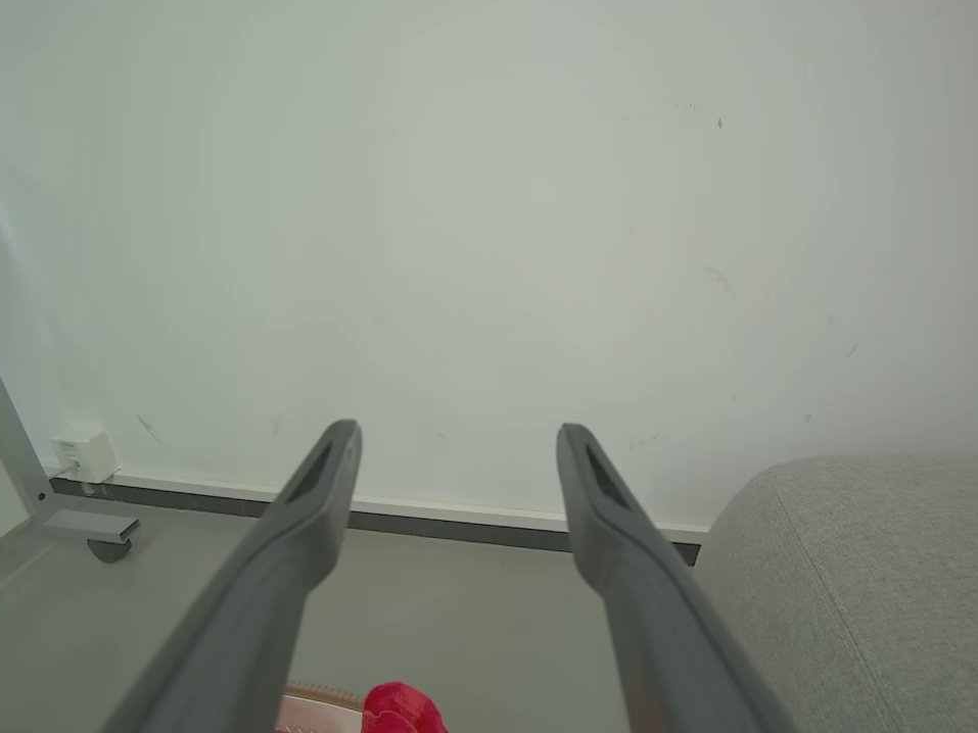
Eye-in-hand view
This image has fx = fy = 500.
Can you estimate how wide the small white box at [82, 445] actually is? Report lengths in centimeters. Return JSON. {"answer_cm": 9.7}
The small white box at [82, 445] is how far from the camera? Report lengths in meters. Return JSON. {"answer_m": 0.860}
